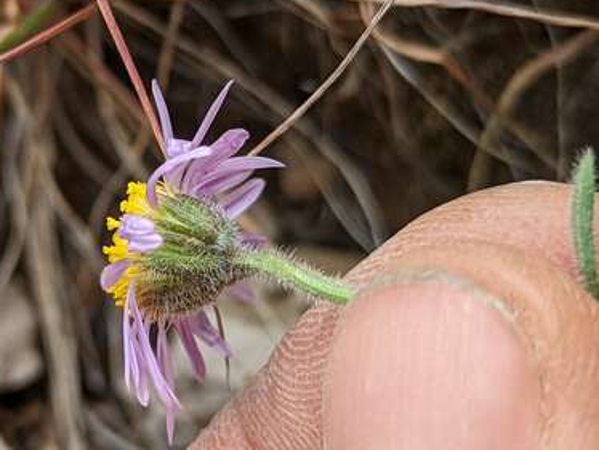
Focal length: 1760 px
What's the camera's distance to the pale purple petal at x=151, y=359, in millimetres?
125 millimetres
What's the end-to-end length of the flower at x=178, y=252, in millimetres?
23 millimetres
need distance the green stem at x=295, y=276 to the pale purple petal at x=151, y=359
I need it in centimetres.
1.4 centimetres
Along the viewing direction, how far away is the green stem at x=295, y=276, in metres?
0.116 metres
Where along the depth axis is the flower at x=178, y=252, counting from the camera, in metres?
0.122 metres
